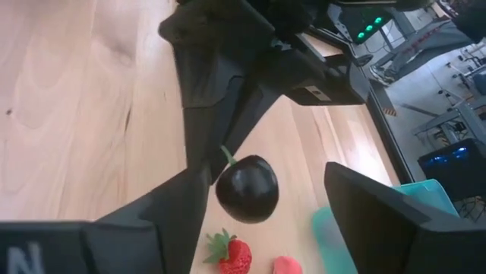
Is the red strawberry within a radius of 10 in around the gripper fingertips? Reply YES or NO.
YES
